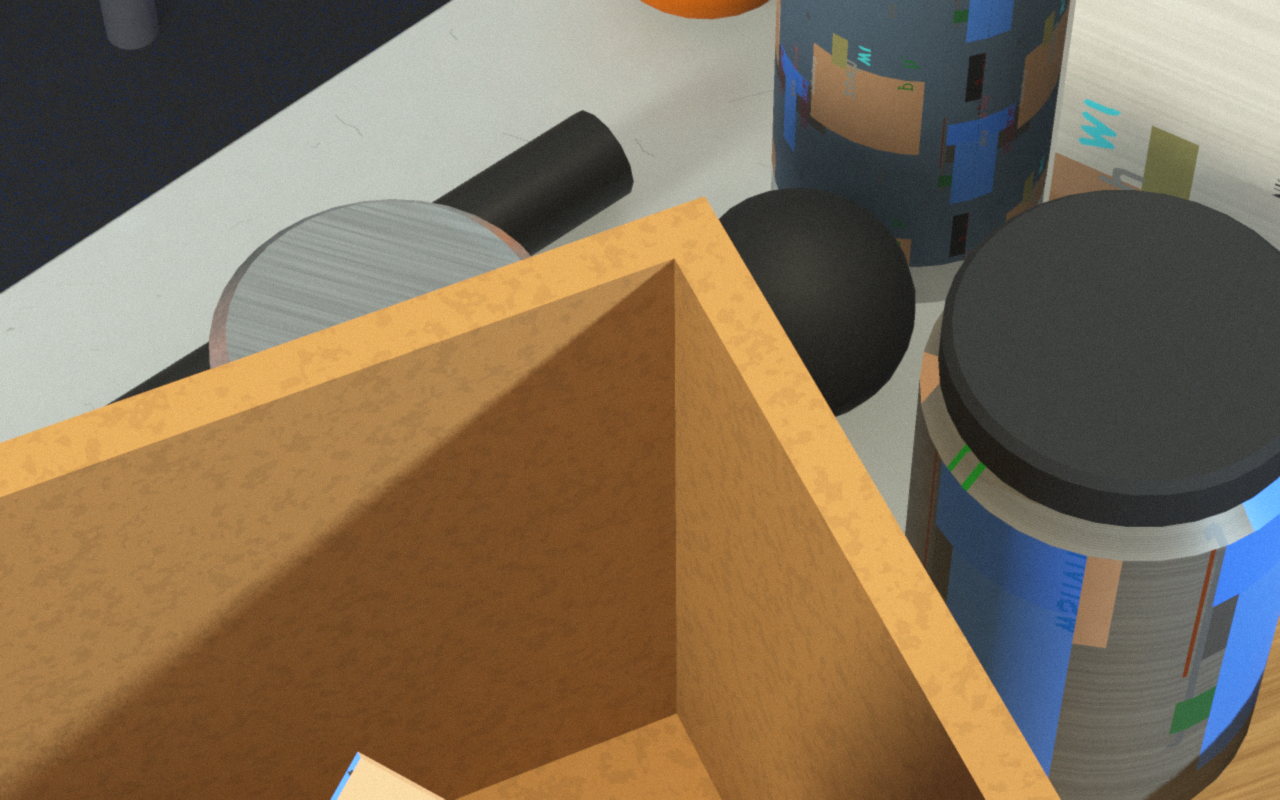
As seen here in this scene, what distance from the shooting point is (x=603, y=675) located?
737 millimetres

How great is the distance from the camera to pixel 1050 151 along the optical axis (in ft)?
2.853

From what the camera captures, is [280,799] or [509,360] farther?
[280,799]

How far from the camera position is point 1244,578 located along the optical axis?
26.50 inches

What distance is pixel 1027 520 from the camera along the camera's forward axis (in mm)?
659

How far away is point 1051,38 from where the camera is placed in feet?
2.570

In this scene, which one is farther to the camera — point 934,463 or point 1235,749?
point 1235,749

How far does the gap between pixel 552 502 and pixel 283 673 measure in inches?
2.59

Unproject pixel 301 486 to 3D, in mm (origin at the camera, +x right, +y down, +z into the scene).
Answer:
(-64, 16, 635)

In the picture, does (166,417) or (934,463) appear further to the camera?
(934,463)

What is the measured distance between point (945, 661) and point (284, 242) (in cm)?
20.3

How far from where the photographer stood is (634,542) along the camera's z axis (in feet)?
2.299

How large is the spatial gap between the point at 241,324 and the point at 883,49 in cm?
16.7

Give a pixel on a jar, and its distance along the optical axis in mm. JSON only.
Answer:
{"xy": [1109, 483], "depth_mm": 643}

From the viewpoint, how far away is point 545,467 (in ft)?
2.182

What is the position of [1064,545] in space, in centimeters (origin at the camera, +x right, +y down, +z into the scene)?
(8.3, 2.9, 65.7)

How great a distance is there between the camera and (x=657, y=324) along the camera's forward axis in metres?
0.644

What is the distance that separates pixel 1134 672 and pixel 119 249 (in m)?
0.302
